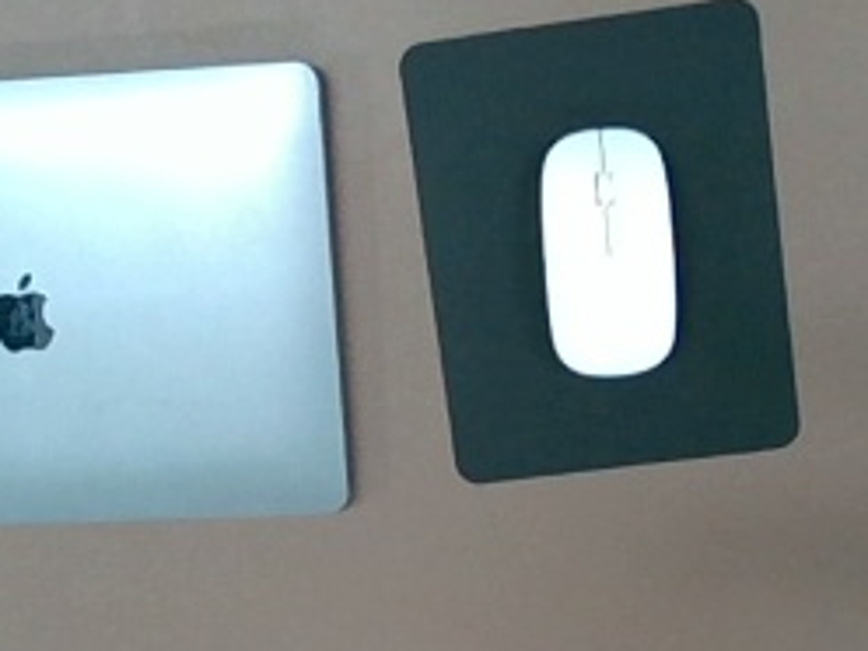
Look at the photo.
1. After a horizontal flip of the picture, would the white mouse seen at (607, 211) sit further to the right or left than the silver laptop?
left
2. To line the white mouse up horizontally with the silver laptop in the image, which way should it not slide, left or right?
right
